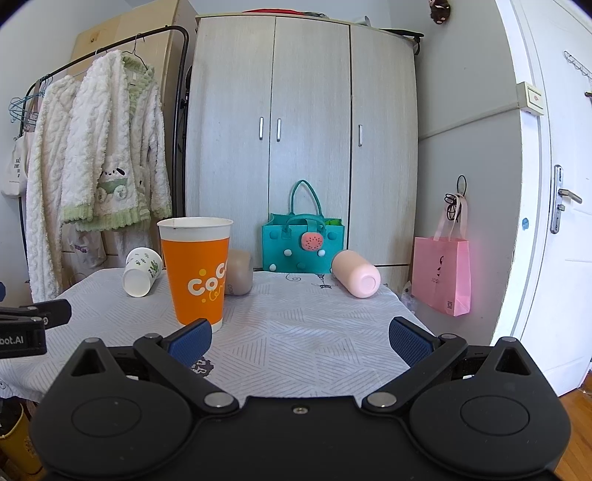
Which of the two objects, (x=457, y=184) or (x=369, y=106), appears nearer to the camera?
(x=457, y=184)

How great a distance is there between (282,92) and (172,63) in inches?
24.89

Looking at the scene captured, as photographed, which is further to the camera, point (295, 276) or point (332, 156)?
point (332, 156)

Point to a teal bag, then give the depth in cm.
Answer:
(303, 241), 95.6 cm

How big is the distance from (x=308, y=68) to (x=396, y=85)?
1.415 ft

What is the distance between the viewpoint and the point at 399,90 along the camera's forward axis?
3.539 ft

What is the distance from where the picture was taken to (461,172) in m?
0.889

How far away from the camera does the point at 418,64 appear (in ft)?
3.467

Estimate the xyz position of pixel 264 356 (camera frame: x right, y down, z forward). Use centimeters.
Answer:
(-3.6, 10.5, 28.2)

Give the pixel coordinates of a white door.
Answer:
(555,185)

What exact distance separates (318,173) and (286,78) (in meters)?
0.454

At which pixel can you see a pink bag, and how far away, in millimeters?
[442, 276], 904 millimeters

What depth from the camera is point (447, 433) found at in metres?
0.041

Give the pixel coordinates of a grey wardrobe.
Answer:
[303, 130]

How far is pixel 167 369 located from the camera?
0.065 meters

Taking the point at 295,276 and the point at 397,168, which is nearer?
the point at 295,276

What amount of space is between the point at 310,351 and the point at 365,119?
1121mm

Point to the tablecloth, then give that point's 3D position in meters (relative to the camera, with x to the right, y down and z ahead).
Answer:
[315, 326], at (0.022, 0.088, 0.352)

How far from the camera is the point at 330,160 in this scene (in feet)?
3.677

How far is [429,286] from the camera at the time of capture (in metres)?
1.002

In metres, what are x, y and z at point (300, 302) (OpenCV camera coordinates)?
(0.004, 0.068, 0.422)

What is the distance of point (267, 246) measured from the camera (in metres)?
0.980
